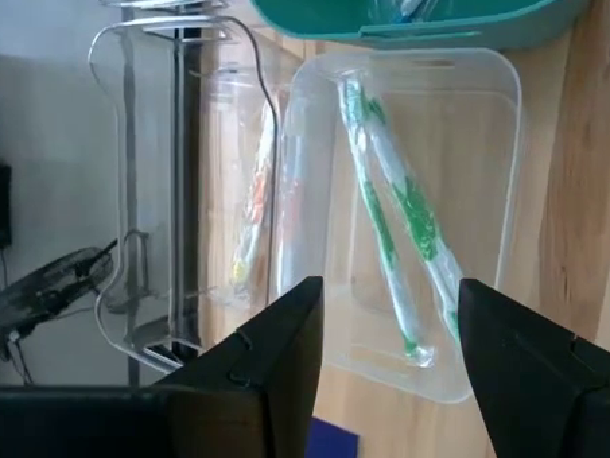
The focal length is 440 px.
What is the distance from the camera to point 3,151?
2507 millimetres

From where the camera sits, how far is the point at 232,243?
0.447 m

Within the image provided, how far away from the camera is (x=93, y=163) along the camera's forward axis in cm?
206.5

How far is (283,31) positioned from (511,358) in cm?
21.3

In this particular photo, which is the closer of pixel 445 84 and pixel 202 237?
pixel 445 84

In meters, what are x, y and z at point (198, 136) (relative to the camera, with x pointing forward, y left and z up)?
(0.446, 0.104, 0.092)

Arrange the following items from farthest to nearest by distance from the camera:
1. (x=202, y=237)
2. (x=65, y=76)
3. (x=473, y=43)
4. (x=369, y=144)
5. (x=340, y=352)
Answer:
(x=65, y=76)
(x=202, y=237)
(x=340, y=352)
(x=369, y=144)
(x=473, y=43)

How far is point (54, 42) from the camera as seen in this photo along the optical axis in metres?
2.122

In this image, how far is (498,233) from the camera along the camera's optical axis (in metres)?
0.298

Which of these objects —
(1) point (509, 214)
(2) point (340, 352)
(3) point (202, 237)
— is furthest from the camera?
(3) point (202, 237)

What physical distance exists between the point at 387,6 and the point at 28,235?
2648 millimetres

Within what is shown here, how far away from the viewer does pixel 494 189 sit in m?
0.294

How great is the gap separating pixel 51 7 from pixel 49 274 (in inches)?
51.67

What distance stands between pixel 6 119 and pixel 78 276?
4.470 ft

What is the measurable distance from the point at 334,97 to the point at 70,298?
5.361 feet

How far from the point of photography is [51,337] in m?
2.478

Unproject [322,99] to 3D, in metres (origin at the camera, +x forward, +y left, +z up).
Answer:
(0.353, -0.015, 0.105)

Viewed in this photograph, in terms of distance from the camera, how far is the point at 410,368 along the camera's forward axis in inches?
13.87

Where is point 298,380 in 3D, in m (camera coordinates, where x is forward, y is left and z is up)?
(0.080, 0.001, -0.028)

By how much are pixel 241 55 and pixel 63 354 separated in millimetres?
2503

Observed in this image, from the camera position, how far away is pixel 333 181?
0.367 m

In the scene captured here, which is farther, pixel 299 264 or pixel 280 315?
pixel 299 264

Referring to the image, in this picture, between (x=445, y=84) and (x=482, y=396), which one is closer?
(x=482, y=396)
